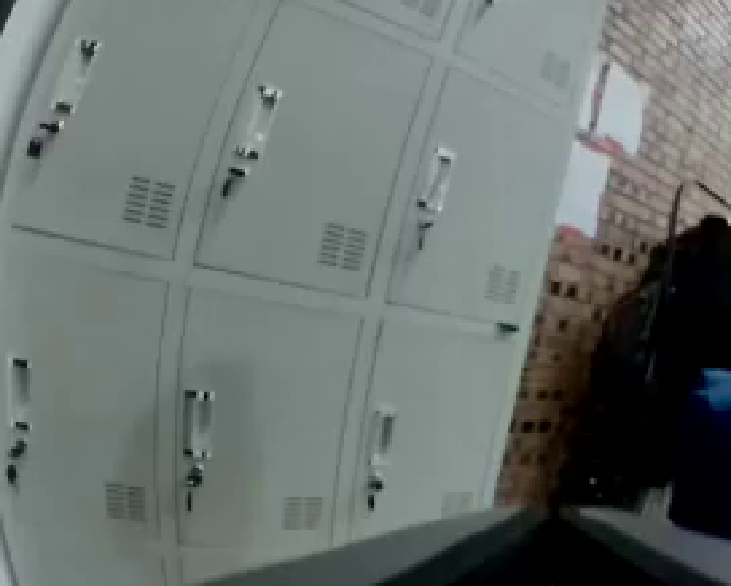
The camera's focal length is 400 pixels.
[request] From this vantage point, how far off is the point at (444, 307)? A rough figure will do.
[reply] The camera is separated from the point at (444, 307) by 0.69m.
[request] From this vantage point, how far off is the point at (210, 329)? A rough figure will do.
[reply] The camera is separated from the point at (210, 329) by 0.64m.
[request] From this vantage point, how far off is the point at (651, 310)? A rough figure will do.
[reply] The camera is separated from the point at (651, 310) by 0.90m.
